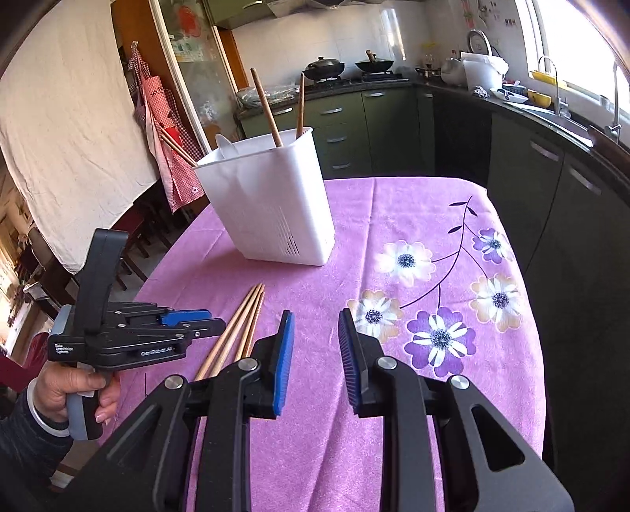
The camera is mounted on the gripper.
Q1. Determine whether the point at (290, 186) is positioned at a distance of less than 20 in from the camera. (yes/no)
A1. yes

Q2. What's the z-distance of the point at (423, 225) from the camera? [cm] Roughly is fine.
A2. 31 cm

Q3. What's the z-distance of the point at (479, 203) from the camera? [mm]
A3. 316 mm

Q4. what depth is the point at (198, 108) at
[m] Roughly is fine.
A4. 1.03 m

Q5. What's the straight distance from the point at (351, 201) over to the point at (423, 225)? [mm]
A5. 132 mm

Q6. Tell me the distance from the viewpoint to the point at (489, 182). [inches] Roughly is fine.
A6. 33 in

